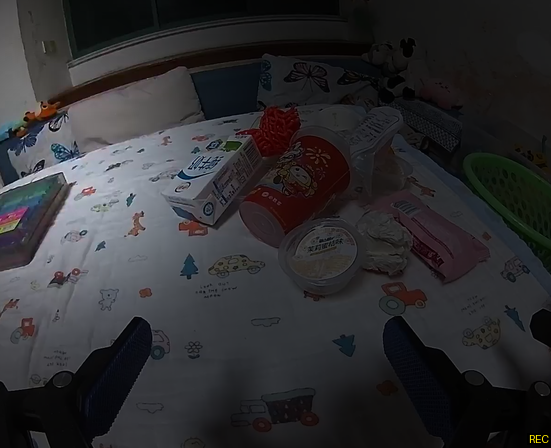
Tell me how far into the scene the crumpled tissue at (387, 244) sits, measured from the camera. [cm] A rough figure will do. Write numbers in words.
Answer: Twenty-two centimetres.
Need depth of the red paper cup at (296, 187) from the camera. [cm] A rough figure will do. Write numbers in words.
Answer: Twenty-six centimetres.
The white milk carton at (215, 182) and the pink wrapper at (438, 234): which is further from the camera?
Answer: The white milk carton.
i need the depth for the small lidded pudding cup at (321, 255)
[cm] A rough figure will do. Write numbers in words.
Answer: Twenty-three centimetres.
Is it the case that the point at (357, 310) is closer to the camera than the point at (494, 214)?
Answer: Yep.
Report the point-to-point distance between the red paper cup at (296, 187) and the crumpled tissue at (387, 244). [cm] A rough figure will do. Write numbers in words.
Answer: Nine centimetres.
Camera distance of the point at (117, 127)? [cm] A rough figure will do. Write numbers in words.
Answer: One hundred three centimetres.
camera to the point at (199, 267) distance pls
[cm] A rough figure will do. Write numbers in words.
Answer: Twenty-six centimetres.
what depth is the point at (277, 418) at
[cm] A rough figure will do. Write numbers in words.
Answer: Fifteen centimetres.
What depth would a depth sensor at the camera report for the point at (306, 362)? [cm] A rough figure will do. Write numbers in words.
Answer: Eighteen centimetres.
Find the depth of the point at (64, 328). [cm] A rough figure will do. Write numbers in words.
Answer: Twenty centimetres.
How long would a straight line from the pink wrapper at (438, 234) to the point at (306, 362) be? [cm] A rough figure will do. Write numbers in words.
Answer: Seventeen centimetres.
